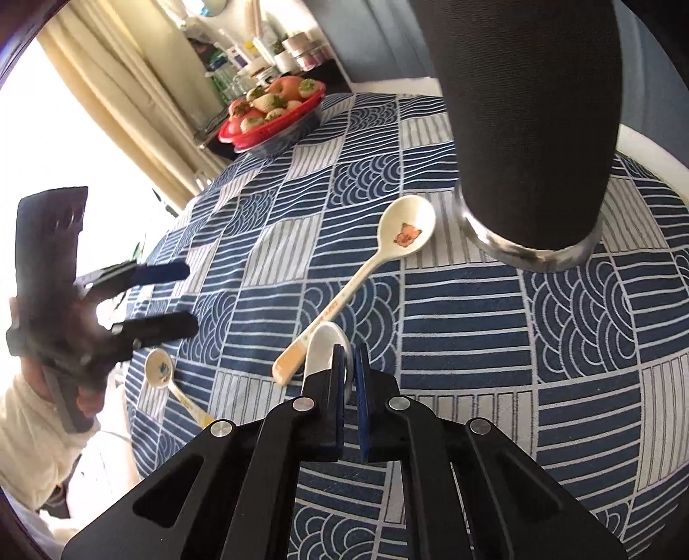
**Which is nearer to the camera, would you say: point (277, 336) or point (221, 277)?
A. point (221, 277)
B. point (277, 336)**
B.

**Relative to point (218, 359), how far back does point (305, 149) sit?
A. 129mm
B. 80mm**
A.

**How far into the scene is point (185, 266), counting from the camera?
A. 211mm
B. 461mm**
A.

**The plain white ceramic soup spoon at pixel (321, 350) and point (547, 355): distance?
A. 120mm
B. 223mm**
A.

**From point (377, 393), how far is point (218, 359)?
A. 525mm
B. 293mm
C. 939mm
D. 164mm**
D.

